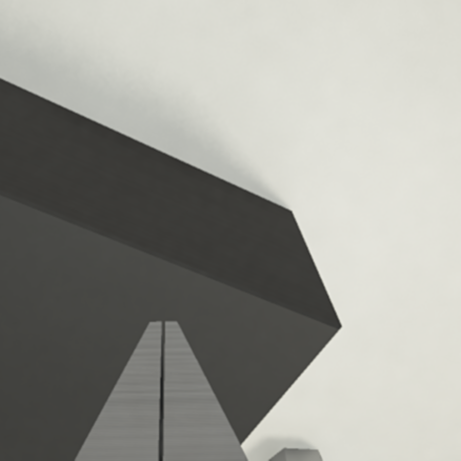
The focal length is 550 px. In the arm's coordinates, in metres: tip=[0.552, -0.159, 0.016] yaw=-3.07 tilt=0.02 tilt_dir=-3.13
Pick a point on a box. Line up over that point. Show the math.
Box: at (40, 266)
Where the gripper would land: (159, 139)
Gap right in the image ≈ -0.030 m
Gap up in the image ≈ -0.006 m
Image right, in the arm's axes = (cos(yaw), sin(yaw)) = (cos(-3.07), sin(-3.07)) = (-0.997, -0.072)
Image up, in the arm's axes = (-sin(yaw), cos(yaw)) = (0.072, -0.997)
Move = gap right × image right + gap up × image up = -0.030 × (-0.997, -0.072) + (-0.006) × (0.072, -0.997) = (0.029, 0.008) m
Goal = tip + move = (0.552, -0.159) + (0.029, 0.008) = (0.581, -0.151) m
Length of the move = √(0.029² + 0.008²) = 0.030 m
Lined up to begin with (within 0.02 m)? 0.030 ≥ 0.02, so no
